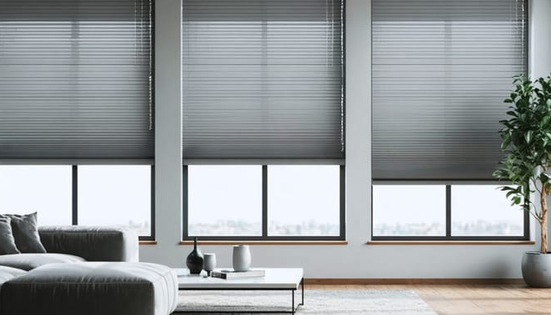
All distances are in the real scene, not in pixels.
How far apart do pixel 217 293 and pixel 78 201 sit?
1806 millimetres

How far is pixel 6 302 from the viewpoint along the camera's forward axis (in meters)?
4.97

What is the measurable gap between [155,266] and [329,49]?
9.94 ft

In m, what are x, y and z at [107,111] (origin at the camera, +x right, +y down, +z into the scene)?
(-1.62, -0.44, 7.51)

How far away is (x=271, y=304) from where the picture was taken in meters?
6.10

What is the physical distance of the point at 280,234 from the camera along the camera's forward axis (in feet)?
24.8

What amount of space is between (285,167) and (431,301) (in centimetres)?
201

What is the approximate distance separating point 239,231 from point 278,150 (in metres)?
0.88

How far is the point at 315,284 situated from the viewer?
24.1ft

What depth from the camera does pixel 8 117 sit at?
7.55 meters

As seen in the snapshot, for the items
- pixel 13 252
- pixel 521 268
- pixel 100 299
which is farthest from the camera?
pixel 521 268

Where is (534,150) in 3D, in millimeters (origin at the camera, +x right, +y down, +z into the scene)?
(2341, -63, 6961)

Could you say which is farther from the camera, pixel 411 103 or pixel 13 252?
pixel 411 103

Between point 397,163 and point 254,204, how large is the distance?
1.44m

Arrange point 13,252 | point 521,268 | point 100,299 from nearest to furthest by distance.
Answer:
point 100,299
point 13,252
point 521,268

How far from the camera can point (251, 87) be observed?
7482 mm

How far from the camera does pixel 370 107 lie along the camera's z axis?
7431 mm

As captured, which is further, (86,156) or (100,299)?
(86,156)

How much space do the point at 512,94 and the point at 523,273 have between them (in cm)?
167

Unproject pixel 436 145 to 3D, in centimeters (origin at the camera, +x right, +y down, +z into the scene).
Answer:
(155, -12, 744)

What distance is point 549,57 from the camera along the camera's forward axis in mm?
7463

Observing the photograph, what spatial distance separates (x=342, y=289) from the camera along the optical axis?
699cm
